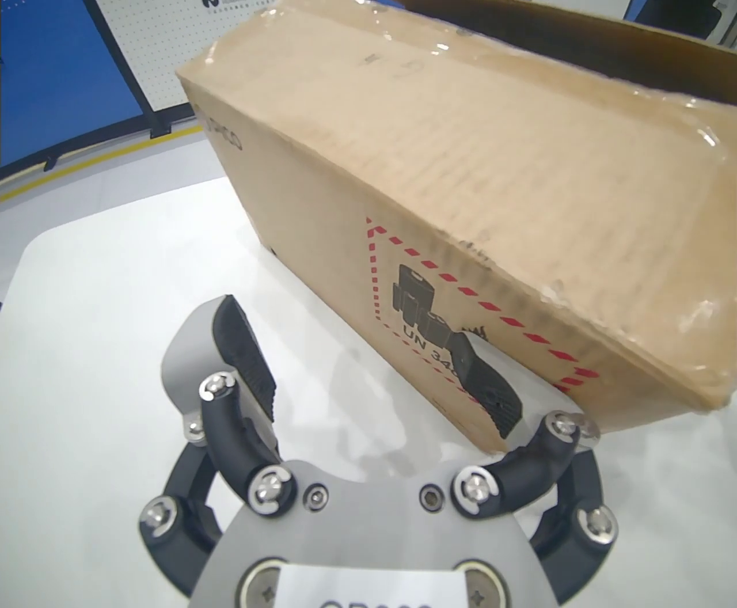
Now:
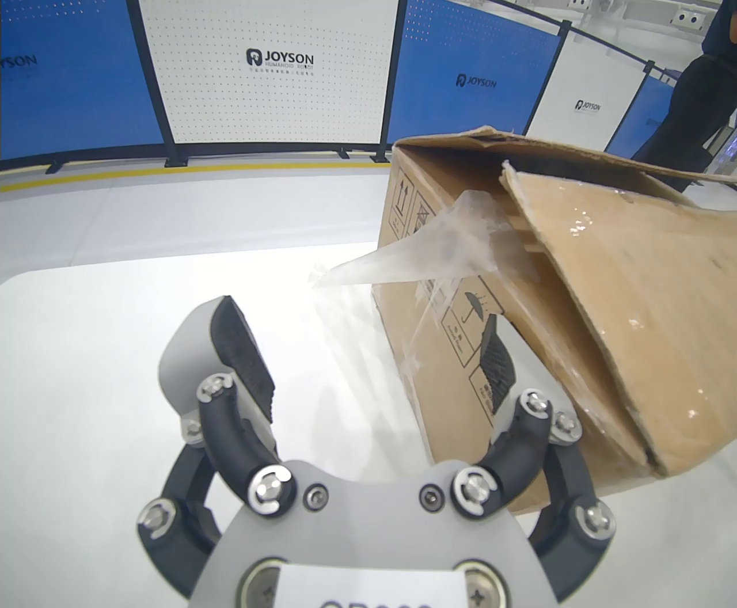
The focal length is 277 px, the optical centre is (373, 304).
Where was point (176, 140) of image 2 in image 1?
[154, 108]
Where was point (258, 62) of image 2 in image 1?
[214, 2]
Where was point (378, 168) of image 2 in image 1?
hidden
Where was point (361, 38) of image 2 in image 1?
out of view
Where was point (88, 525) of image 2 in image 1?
[125, 380]
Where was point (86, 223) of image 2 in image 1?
[93, 208]
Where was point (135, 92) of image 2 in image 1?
[102, 67]
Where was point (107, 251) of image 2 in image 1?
hidden
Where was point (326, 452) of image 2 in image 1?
[296, 312]
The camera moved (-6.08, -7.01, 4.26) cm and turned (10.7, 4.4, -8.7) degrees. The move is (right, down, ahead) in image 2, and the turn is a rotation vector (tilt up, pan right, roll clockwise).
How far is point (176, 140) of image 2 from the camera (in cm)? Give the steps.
Same point in image 1: (154, 108)
Lens distortion: too large to triangulate
Depth ≈ 171.9 cm
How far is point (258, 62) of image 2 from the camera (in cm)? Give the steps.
Same point in image 1: (214, 2)
Lens distortion: too large to triangulate
Depth ≈ 160.4 cm
